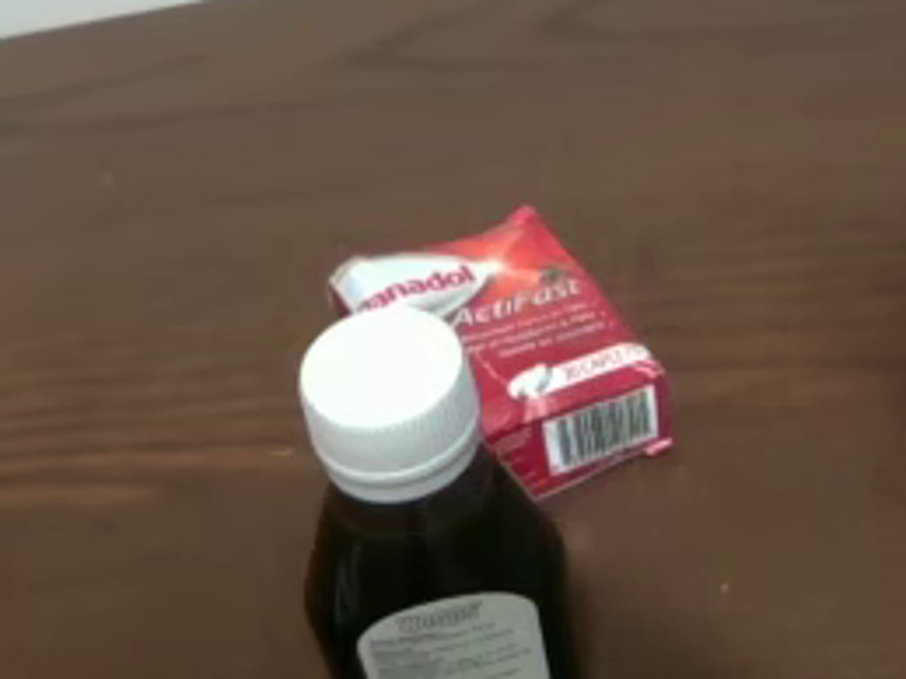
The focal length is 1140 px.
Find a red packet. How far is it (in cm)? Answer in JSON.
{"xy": [568, 376], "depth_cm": 29.4}
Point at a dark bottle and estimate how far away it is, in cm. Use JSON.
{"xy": [435, 568], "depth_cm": 20.6}
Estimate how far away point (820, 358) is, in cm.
32.6
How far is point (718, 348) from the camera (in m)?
0.338
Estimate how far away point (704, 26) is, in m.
0.499
